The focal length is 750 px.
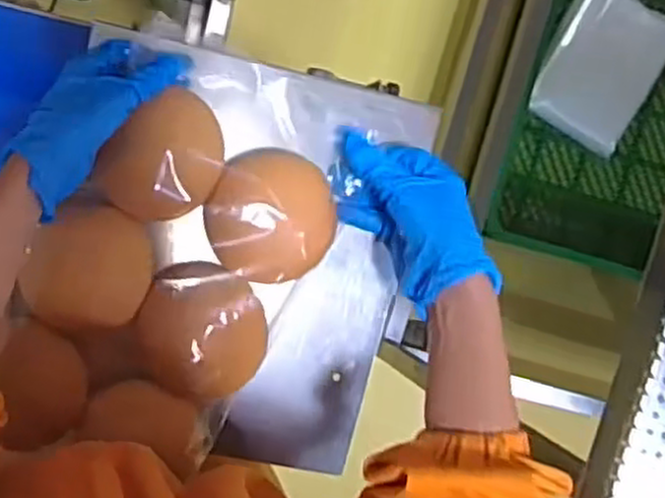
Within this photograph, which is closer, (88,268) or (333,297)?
(88,268)

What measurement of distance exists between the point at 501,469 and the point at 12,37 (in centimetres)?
71.6

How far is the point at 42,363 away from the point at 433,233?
29.8 cm

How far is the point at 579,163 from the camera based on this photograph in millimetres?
1500

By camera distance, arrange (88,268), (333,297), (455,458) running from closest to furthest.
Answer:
(455,458) → (88,268) → (333,297)

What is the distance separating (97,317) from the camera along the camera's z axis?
0.549 metres

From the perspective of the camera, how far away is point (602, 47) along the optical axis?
4.728 ft

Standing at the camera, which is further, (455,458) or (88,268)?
(88,268)

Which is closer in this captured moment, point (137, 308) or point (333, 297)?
point (137, 308)

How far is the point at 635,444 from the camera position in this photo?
0.784 m

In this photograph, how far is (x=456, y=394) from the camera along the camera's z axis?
1.649 feet

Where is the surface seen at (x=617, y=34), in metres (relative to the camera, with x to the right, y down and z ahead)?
(0.484, -0.381, 1.436)

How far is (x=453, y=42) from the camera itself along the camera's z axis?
56.26 inches

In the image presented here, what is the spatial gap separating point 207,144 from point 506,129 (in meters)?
0.837

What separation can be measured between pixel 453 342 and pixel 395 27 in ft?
3.271

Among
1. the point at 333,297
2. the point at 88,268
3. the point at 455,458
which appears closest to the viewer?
the point at 455,458

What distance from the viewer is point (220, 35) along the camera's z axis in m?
0.663

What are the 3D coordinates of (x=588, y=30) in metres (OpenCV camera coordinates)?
(0.437, -0.392, 1.434)

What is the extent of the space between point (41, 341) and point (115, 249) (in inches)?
3.47

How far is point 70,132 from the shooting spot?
0.467 metres

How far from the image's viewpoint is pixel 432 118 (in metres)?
0.610

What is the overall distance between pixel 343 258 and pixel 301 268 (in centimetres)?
5.0

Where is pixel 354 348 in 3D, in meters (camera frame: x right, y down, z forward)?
(0.012, 0.080, 0.621)
